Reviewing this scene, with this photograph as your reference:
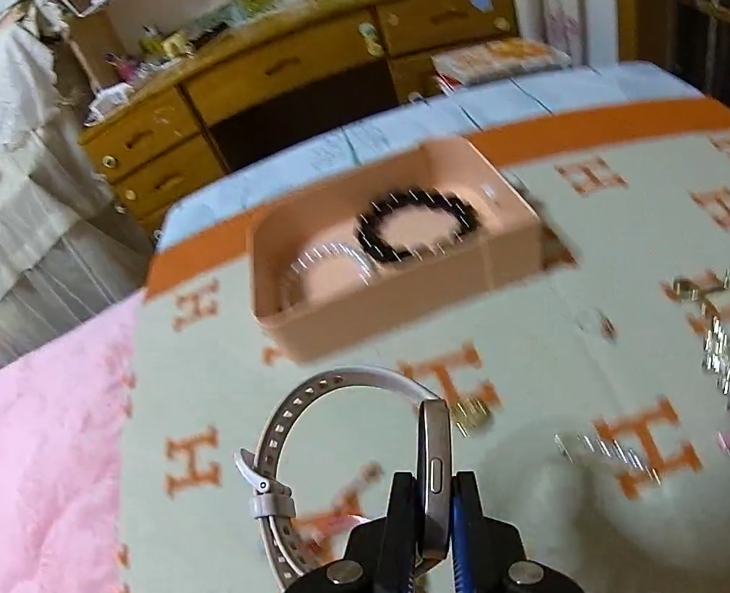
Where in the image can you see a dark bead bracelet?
[417, 223]

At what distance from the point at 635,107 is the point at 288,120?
1.025 meters

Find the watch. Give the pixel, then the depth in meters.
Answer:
[431,463], 0.105 meters

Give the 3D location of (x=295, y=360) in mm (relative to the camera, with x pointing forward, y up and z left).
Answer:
(284, -40, 46)

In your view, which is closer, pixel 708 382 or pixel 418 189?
pixel 708 382

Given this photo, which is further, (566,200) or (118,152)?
(118,152)

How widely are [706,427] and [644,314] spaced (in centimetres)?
8.0

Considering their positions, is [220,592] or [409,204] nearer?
[220,592]

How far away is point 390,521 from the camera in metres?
0.090

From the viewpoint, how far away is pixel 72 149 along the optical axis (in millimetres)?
1060

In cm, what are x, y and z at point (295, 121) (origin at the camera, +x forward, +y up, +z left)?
(123.3, 51.9, 21.1)

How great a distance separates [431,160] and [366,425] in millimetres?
213

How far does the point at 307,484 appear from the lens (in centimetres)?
22.9

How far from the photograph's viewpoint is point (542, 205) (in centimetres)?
31.5

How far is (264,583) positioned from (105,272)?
4.125 feet

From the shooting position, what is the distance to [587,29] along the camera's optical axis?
0.887 metres

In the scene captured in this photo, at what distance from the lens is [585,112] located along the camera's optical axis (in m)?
0.394

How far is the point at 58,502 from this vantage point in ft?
1.509

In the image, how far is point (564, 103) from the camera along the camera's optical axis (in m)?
0.419
